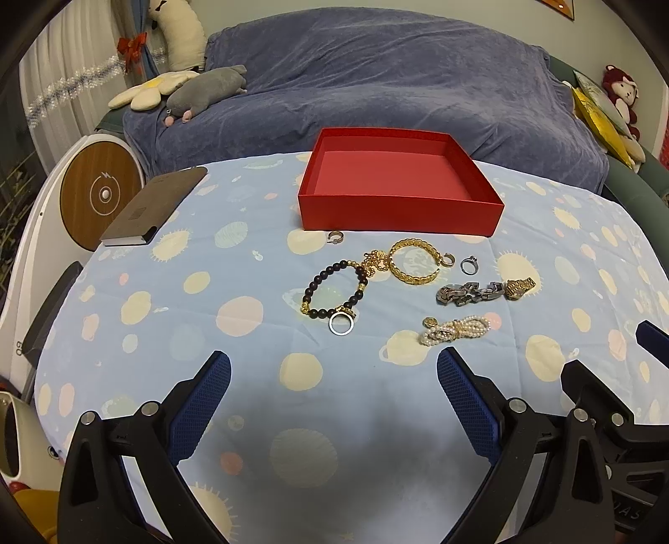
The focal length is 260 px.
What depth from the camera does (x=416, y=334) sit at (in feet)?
0.694

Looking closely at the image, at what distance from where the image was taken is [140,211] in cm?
35.3

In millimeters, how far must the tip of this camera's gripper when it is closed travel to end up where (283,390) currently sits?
85

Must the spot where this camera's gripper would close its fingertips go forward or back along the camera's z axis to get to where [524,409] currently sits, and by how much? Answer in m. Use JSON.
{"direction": "back", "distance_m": 0.070}

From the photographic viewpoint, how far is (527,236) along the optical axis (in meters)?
0.282

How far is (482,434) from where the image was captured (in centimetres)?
6.4

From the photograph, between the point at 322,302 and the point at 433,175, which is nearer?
the point at 322,302

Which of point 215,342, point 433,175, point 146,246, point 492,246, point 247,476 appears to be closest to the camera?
point 247,476

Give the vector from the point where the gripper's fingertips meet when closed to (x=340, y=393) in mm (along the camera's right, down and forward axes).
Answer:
(4, 50, 53)

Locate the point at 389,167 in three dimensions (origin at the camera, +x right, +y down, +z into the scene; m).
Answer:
(0.089, -0.190, 0.397)

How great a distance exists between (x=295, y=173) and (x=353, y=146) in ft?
0.418

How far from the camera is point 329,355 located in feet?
0.672

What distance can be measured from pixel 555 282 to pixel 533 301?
5.8 cm

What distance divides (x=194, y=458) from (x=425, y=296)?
25.1 cm

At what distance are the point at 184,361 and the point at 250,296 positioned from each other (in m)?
0.092

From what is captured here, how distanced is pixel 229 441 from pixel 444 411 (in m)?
0.166

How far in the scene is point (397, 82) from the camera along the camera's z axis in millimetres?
865

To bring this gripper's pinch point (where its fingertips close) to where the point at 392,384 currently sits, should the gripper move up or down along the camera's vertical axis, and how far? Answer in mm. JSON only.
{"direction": "down", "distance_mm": 44}

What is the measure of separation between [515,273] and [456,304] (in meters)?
0.098

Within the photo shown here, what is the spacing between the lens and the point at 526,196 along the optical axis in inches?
13.50

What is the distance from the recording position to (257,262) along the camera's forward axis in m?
0.277

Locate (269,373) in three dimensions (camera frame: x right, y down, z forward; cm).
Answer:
(-5.4, 7.4, 19.6)

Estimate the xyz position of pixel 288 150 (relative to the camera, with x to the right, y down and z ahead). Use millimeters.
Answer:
(-168, -464, 828)

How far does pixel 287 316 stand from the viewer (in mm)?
231

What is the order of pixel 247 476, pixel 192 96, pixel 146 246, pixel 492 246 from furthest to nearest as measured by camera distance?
pixel 192 96
pixel 146 246
pixel 492 246
pixel 247 476

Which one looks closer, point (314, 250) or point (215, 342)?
point (215, 342)

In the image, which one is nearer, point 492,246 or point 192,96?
point 492,246
